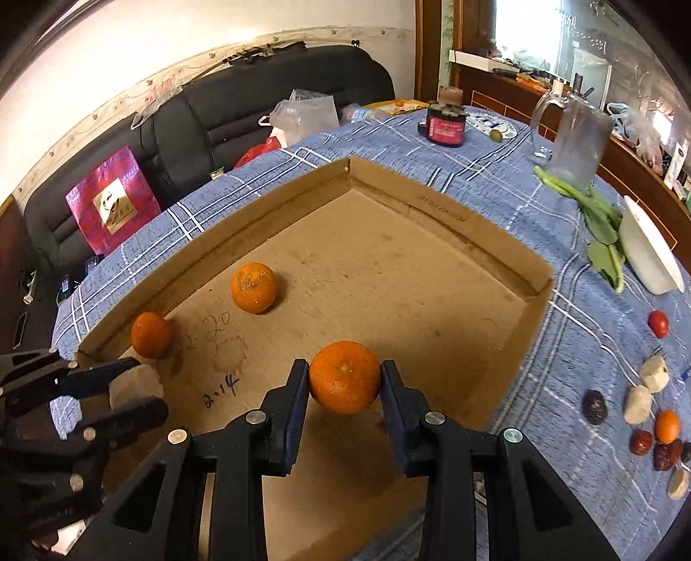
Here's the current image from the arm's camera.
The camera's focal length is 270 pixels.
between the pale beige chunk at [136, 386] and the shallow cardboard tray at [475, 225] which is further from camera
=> the shallow cardboard tray
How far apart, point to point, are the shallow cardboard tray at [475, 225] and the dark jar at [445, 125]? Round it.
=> about 22 cm
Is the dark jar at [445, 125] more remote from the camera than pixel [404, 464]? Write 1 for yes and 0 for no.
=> 1
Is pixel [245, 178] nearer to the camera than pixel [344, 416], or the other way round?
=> pixel [344, 416]
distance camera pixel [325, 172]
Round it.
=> about 22 cm
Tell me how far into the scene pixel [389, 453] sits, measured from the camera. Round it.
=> about 12 cm
